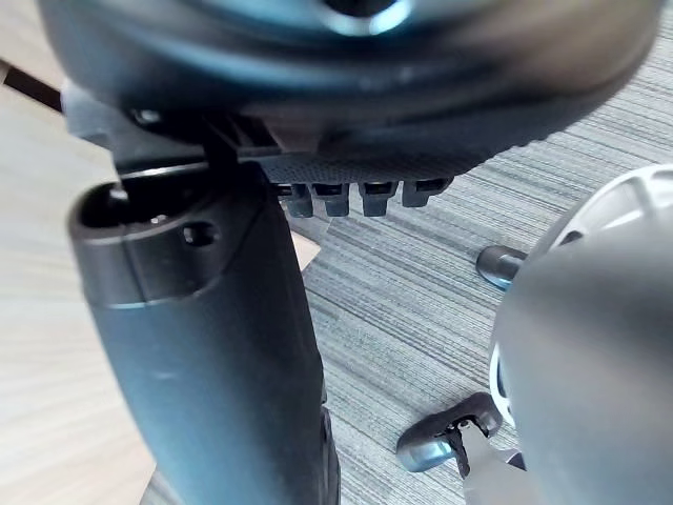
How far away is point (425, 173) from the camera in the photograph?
0.076 meters

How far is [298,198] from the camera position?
0.351 feet

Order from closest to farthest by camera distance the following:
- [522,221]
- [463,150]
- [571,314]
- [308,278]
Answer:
[463,150], [571,314], [522,221], [308,278]

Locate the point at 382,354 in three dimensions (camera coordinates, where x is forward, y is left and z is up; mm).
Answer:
(579, -71, -179)

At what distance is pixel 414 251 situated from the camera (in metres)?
0.581

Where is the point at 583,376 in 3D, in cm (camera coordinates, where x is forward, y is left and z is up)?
(8.9, -6.7, -3.4)

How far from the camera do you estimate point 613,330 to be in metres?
0.089

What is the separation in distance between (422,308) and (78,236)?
1.841 feet

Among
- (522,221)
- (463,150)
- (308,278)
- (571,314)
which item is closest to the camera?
(463,150)

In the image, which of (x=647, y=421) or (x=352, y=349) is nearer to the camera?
(x=647, y=421)

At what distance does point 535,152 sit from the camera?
1.793 ft

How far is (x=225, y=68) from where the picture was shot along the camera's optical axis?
0.143 feet

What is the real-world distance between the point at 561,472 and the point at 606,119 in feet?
2.046

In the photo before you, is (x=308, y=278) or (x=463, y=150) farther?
(x=308, y=278)

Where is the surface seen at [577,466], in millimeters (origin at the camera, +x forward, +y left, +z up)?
(113, -84, -76)

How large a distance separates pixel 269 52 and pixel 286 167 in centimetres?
2.9

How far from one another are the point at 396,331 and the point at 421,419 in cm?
15.3

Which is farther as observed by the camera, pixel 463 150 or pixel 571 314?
pixel 571 314

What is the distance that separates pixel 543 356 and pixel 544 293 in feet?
0.076

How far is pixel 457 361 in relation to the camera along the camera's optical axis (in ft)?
1.786

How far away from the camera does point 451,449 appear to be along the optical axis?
49.7 centimetres

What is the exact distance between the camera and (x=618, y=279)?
9.9 centimetres
